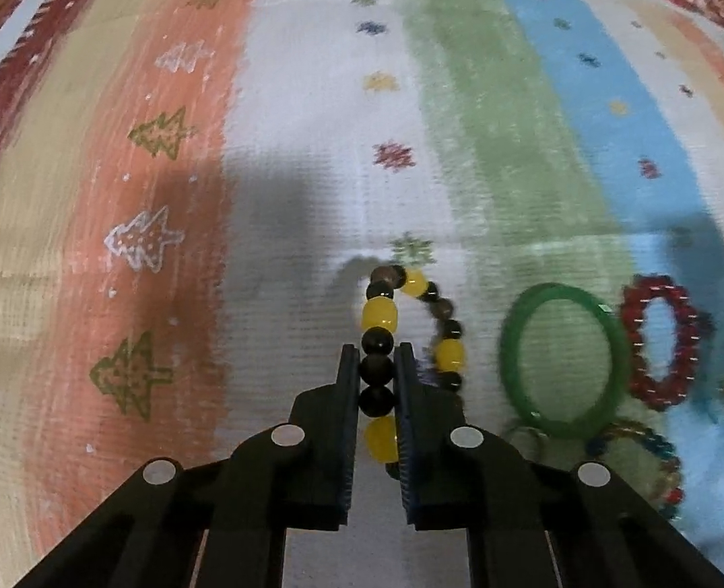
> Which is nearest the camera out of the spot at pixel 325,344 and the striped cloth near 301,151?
the spot at pixel 325,344
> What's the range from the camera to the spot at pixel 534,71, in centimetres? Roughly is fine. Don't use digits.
twenty-six centimetres
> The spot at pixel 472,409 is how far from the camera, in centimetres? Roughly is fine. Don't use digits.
seventeen centimetres
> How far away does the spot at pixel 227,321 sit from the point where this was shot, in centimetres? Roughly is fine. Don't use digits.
seventeen centimetres
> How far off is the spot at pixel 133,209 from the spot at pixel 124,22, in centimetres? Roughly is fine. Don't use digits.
twenty centimetres
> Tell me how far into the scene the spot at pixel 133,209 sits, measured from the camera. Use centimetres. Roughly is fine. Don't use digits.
nineteen centimetres
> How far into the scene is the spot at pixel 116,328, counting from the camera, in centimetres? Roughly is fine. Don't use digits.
sixteen centimetres
